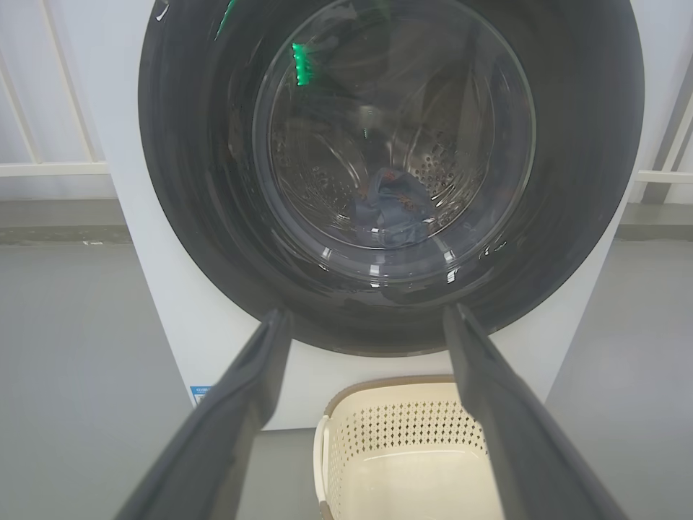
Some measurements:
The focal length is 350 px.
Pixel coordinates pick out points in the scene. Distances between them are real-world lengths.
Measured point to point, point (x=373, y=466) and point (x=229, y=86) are 57 centimetres apart.
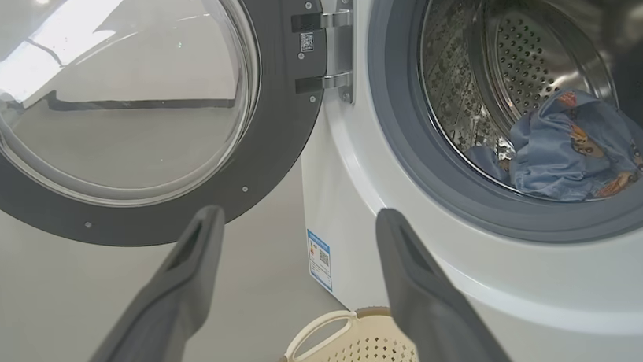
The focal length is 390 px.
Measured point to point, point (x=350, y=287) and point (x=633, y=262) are 42 centimetres apart.
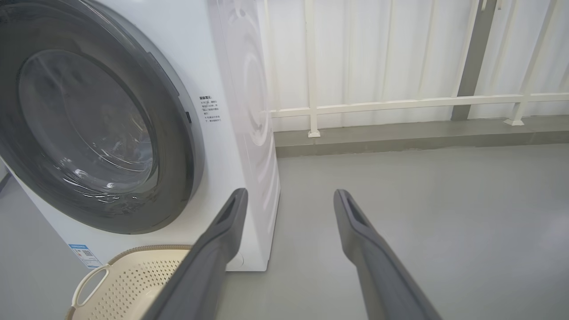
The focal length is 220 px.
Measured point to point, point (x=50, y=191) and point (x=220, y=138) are 46 centimetres apart.
